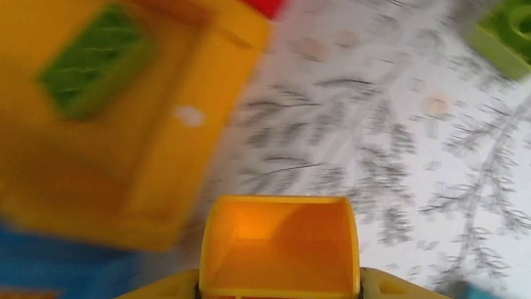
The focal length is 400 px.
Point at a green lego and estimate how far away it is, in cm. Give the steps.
Pixel: (98, 62)
Endpoints: (72, 40), (119, 88)
Span in the image = sqrt((119 - 72)^2 + (88 - 40)^2) = 67 px
Real span: about 3.5 cm
Depth = focal length * real span / span in the image = 400 * 3.5 / 67 = 20.9 cm
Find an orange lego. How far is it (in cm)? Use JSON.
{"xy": [279, 252], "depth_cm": 9.1}
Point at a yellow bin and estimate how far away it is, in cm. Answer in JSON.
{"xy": [21, 103], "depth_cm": 24.5}
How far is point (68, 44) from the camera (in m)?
0.218
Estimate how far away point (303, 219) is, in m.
0.095
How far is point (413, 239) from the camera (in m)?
0.189
